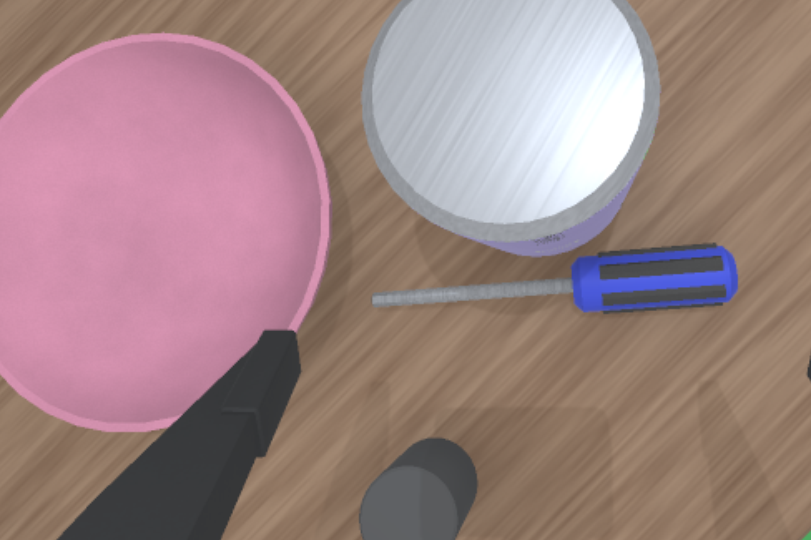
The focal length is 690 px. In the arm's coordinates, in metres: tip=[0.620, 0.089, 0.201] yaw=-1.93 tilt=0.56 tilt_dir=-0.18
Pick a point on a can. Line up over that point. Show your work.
Can: pixel (512, 100)
Where the gripper would land: (567, 320)
Error right in the picture ≈ -0.010 m
Error up in the picture ≈ 0.057 m
Picture right, in the arm's axes = (cos(yaw), sin(yaw)) = (cos(-1.93), sin(-1.93)) = (-0.352, -0.936)
Picture up, in the arm's axes = (-sin(yaw), cos(yaw)) = (0.936, -0.352)
Move = error right * picture right + error up * picture up = -0.010 * (-0.352, -0.936) + 0.057 * (0.936, -0.352) = (0.057, -0.011) m
New position = tip + move = (0.620, 0.089) + (0.057, -0.011) = (0.677, 0.078) m
Length of the move = sqrt(0.057^2 + (-0.011)^2) = 0.058 m
Lined up before moving (within 0.02 m)? 0.058 >= 0.02, so no
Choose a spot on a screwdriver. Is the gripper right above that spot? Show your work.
Screwdriver: pixel (612, 281)
Where the gripper would land: (567, 320)
Error right in the picture ≈ 0.016 m
Error up in the picture ≈ 0.015 m
Picture right, in the arm's axes = (cos(yaw), sin(yaw)) = (cos(-1.93), sin(-1.93)) = (-0.352, -0.936)
Picture up, in the arm's axes = (-sin(yaw), cos(yaw)) = (0.936, -0.352)
Move = error right * picture right + error up * picture up = 0.016 * (-0.352, -0.936) + 0.015 * (0.936, -0.352) = (0.008, -0.020) m
New position = tip + move = (0.620, 0.089) + (0.008, -0.020) = (0.628, 0.069) m
Length of the move = sqrt(0.008^2 + (-0.020)^2) = 0.022 m
Lined up (within 0.02 m)? 0.022 >= 0.02, so no
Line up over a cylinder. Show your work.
Cylinder: pixel (417, 505)
Where the gripper would land: (567, 320)
Error right in the picture ≈ -0.047 m
Error up in the picture ≈ -0.056 m
Picture right, in the arm's axes = (cos(yaw), sin(yaw)) = (cos(-1.93), sin(-1.93)) = (-0.352, -0.936)
Picture up, in the arm's axes = (-sin(yaw), cos(yaw)) = (0.936, -0.352)
Move = error right * picture right + error up * picture up = -0.047 * (-0.352, -0.936) + (-0.056) * (0.936, -0.352) = (-0.036, 0.064) m
New position = tip + move = (0.620, 0.089) + (-0.036, 0.064) = (0.584, 0.153) m
Length of the move = sqrt((-0.036)^2 + 0.064^2) = 0.073 m
Lined up before moving (within 0.02 m)? 0.073 >= 0.02, so no
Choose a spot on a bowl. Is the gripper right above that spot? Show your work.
Bowl: pixel (143, 228)
Where the gripper would land: (567, 320)
Error right in the picture ≈ -0.175 m
Error up in the picture ≈ 0.036 m
Picture right, in the arm's axes = (cos(yaw), sin(yaw)) = (cos(-1.93), sin(-1.93)) = (-0.352, -0.936)
Picture up, in the arm's axes = (-sin(yaw), cos(yaw)) = (0.936, -0.352)
Move = error right * picture right + error up * picture up = -0.175 * (-0.352, -0.936) + 0.036 * (0.936, -0.352) = (0.095, 0.151) m
New position = tip + move = (0.620, 0.089) + (0.095, 0.151) = (0.715, 0.240) m
Length of the move = sqrt(0.095^2 + 0.151^2) = 0.178 m
Lined up (within 0.02 m)? 0.178 >= 0.02, so no
